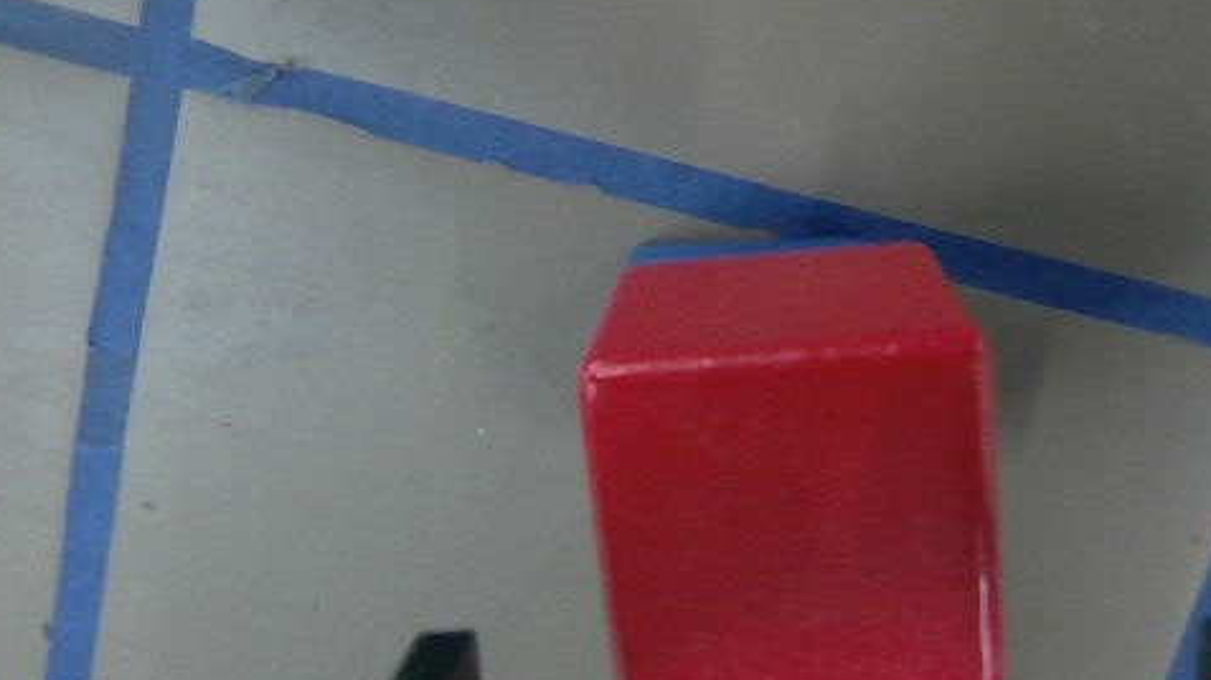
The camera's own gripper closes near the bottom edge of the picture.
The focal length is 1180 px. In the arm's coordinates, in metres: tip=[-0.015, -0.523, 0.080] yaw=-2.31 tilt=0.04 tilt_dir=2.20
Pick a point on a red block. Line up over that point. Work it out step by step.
Red block: pixel (785, 404)
Where the gripper would land: (830, 650)
Gap right in the picture ≈ -0.005 m
Gap up in the picture ≈ 0.038 m
Picture right, in the arm's axes = (cos(yaw), sin(yaw)) = (cos(-2.31), sin(-2.31)) = (-0.674, -0.739)
Picture up, in the arm's axes = (-sin(yaw), cos(yaw)) = (0.739, -0.674)
Move = gap right × picture right + gap up × picture up = -0.005 × (-0.674, -0.739) + 0.038 × (0.739, -0.674) = (0.031, -0.022) m
Target = tip + move = (-0.015, -0.523) + (0.031, -0.022) = (0.016, -0.545) m
Distance to move = √(0.031² + (-0.022)²) = 0.038 m
Lined up before moving (within 0.02 m)? 0.038 ≥ 0.02, so no
